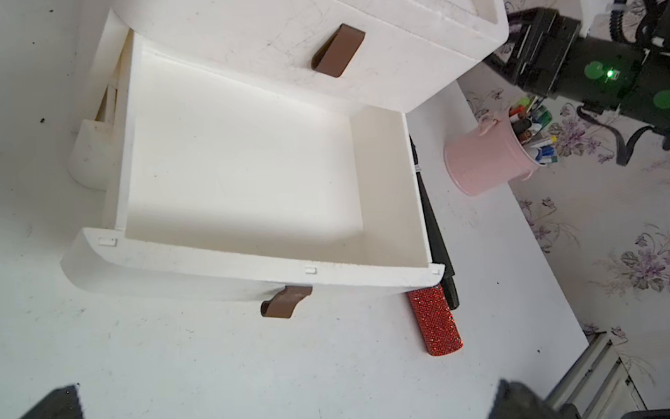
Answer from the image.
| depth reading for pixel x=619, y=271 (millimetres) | 795 |
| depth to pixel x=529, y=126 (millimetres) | 620 |
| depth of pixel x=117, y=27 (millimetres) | 225 |
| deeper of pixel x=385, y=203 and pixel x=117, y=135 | pixel x=385, y=203 |
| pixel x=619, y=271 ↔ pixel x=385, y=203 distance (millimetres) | 641 |
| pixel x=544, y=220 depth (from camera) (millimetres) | 855 |
